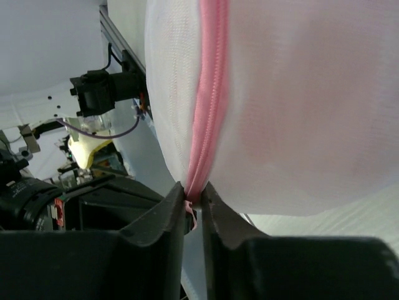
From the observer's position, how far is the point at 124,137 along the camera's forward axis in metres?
0.896

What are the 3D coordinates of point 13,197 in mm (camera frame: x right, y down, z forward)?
(-171, 41, 222)

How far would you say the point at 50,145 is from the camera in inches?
133.70

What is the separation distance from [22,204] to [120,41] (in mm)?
531

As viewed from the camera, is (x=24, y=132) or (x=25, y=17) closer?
(x=25, y=17)

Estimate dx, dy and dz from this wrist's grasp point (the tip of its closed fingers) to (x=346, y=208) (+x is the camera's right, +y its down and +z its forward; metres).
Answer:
(0.135, 0.031, 0.067)

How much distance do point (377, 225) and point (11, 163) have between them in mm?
346

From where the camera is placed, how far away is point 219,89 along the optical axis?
0.354ft

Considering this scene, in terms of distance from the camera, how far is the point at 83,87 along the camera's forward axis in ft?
1.569

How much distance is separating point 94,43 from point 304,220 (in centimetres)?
79.0

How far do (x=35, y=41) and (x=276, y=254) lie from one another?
2.824 feet

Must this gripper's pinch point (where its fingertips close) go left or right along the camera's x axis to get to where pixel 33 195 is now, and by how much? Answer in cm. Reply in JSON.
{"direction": "left", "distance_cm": 14.7}

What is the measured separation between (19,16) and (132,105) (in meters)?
0.357

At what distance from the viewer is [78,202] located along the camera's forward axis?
0.169 metres

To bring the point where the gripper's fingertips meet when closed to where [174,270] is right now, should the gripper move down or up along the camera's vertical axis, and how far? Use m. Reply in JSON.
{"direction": "down", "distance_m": 0.019}

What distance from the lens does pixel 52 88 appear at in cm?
46.4

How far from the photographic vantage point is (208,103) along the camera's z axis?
0.109 metres

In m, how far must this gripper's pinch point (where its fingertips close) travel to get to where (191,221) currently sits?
0.025

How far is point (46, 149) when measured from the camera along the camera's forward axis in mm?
3393

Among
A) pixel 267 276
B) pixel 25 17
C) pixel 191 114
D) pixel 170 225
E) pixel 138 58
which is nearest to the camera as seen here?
pixel 267 276

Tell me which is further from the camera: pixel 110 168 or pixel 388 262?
pixel 110 168

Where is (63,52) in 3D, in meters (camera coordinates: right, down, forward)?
(-0.415, -0.304, 0.736)

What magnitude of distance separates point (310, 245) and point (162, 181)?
635mm

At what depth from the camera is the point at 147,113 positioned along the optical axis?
0.592m

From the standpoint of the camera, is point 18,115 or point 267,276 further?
point 18,115

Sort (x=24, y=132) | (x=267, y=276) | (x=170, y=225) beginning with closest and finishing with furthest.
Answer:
(x=267, y=276) < (x=170, y=225) < (x=24, y=132)

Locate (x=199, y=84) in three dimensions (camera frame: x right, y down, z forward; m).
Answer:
(0.000, -0.030, 0.107)
